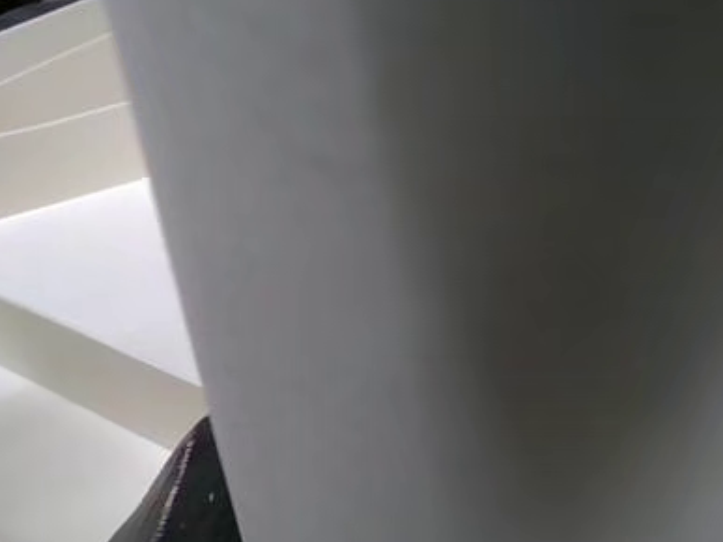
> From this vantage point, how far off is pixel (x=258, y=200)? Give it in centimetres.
5.2 cm
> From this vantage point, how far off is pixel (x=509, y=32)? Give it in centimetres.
4.2 cm
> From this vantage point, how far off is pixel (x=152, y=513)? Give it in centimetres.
6.4 cm
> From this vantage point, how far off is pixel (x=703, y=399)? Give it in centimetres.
5.3 cm
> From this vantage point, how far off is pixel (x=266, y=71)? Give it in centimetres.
4.8 cm
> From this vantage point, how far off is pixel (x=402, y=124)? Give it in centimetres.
4.6 cm
